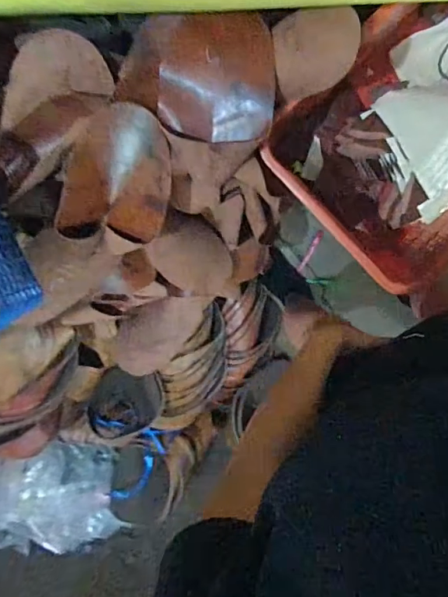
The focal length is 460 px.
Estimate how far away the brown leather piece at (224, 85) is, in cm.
64.4
